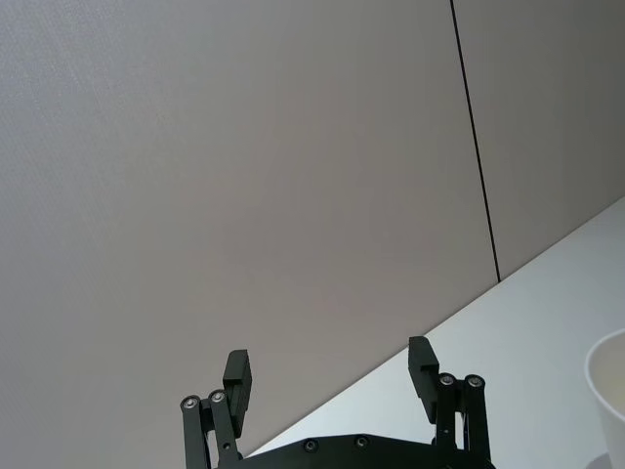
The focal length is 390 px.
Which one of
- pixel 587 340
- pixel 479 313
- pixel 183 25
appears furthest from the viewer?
pixel 479 313

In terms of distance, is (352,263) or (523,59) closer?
(352,263)

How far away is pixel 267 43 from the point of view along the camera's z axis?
32.4 cm

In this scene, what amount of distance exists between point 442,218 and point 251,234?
232mm

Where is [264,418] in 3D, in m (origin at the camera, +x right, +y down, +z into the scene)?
(-0.048, 0.183, 0.370)

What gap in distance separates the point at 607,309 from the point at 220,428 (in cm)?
45.0

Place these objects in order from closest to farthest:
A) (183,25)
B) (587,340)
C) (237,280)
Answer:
(183,25) → (237,280) → (587,340)

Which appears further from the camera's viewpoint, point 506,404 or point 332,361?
point 332,361

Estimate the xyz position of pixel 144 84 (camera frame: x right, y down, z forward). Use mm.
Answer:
(-127, -107, 285)

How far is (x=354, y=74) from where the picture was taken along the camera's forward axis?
1.203 ft

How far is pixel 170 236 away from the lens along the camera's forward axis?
1.012ft

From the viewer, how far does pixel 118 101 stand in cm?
27.9

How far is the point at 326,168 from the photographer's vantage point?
0.37 metres

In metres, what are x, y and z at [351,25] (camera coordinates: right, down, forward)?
(0.035, -0.189, 0.358)

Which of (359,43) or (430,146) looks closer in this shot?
(359,43)

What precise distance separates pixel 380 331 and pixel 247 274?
6.77 inches

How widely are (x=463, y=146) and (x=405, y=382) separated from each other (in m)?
0.27

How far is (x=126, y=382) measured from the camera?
12.06 inches

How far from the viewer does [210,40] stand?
0.30 meters

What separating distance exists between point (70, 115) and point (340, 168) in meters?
0.22

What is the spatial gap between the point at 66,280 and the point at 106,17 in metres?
0.19

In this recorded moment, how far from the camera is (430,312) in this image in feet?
1.50

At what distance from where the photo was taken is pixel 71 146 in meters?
0.27
